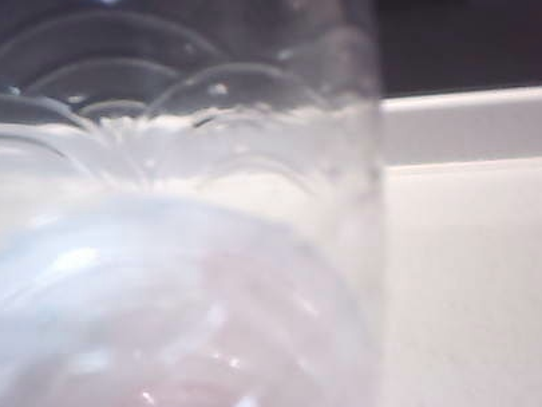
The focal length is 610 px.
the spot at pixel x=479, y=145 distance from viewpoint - 48.5 cm
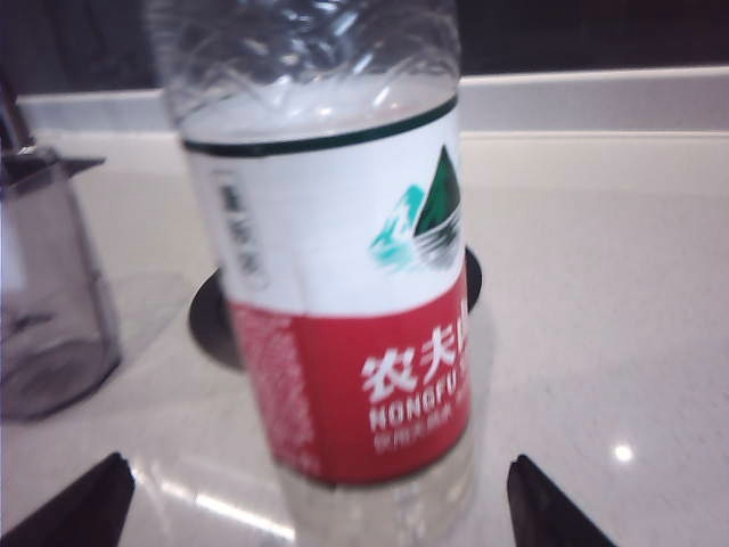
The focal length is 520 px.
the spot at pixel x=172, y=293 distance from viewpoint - 32.0 cm
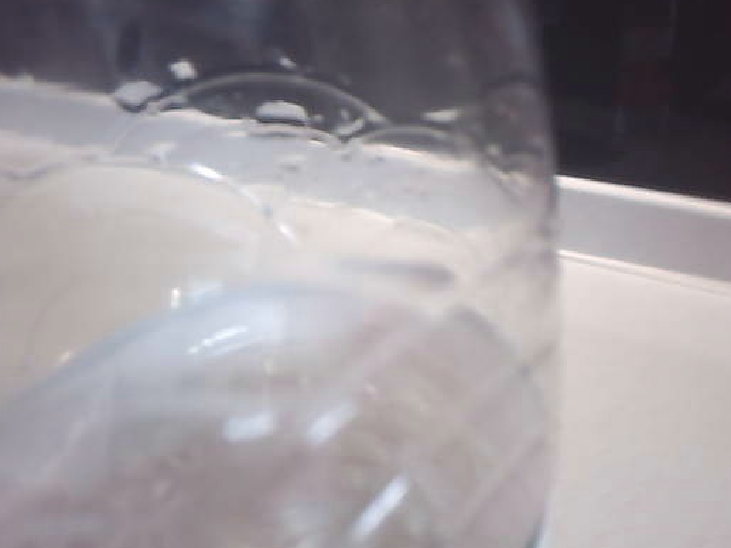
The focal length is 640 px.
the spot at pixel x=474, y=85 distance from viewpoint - 46.1 cm
